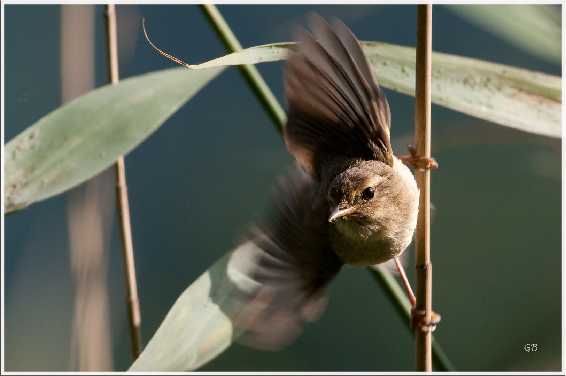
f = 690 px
The Euclidean distance from the pale green leaf seen at (453, 84) to the small brown bird seen at (323, 193) measures 2.5 inches.
A straight line from the point at (307, 33) to the point at (271, 241) would be 3.1 inches long.
Along the camera's viewing axis, the small brown bird is 10.3 inches out.
The z-distance from the camera to the point at (74, 24) is 12.8 inches.
The pale green leaf seen at (453, 84) sits 9.9 inches from the camera.
